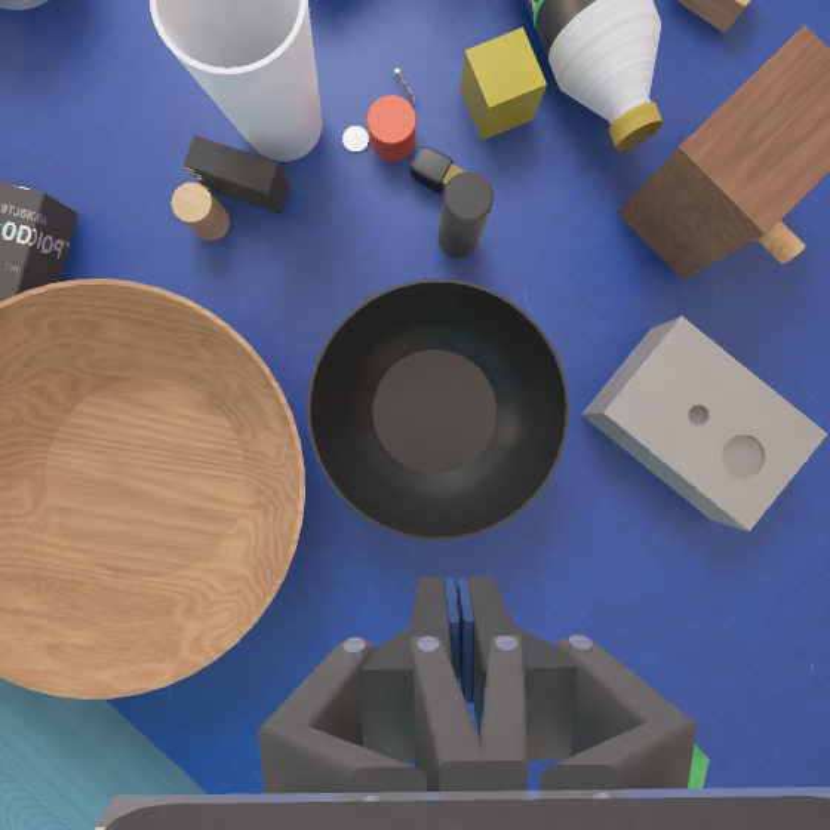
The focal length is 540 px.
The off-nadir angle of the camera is 1°.
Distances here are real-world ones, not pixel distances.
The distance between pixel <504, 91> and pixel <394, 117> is 7 cm.
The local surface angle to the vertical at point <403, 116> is 90°.
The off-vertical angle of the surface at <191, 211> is 90°.
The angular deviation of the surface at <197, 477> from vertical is 90°.
